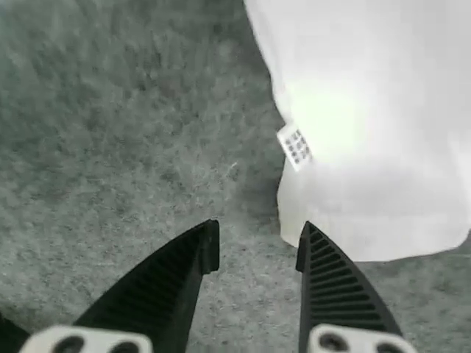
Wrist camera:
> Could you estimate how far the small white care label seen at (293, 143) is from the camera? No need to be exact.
approximately 5 in
